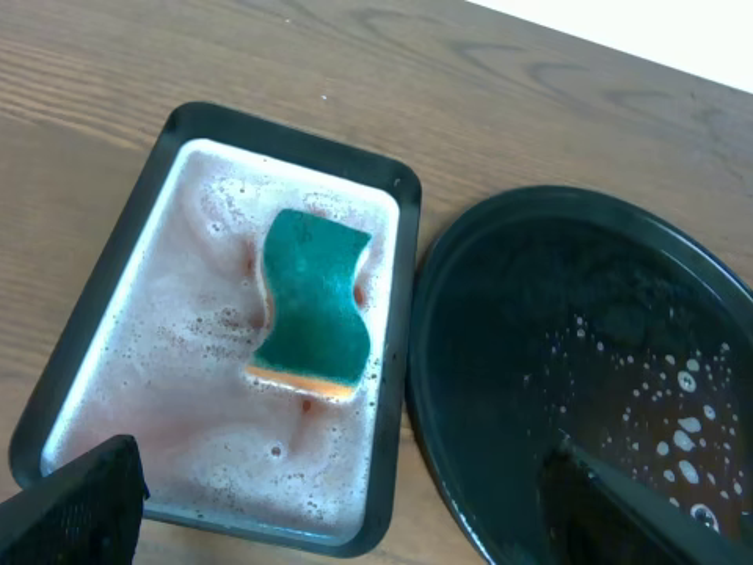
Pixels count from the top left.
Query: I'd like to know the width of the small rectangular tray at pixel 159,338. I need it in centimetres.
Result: 20.1
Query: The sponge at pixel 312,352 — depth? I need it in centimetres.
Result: 30.1
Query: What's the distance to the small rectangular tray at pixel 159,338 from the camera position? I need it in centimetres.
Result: 30.2
